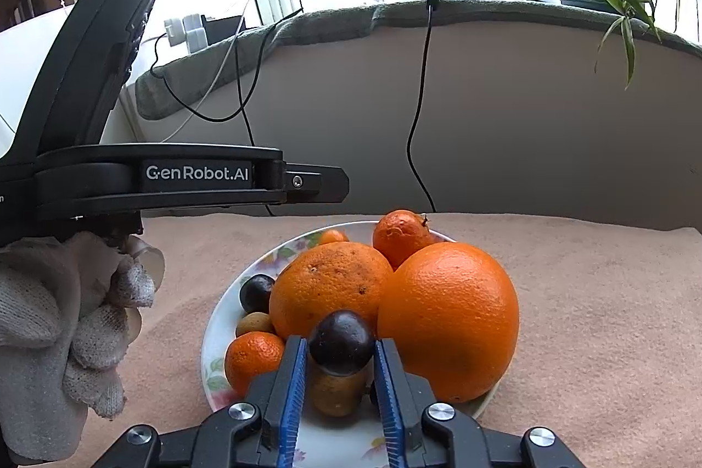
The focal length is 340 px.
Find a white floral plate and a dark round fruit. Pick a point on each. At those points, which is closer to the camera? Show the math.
White floral plate: at (333, 446), depth ≈ 14.1 cm
Dark round fruit: at (342, 340), depth ≈ 11.5 cm
Depths: 11.5 < 14.1
Closer: dark round fruit
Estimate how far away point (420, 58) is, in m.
0.320
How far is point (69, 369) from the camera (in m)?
0.093
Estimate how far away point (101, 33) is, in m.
0.070
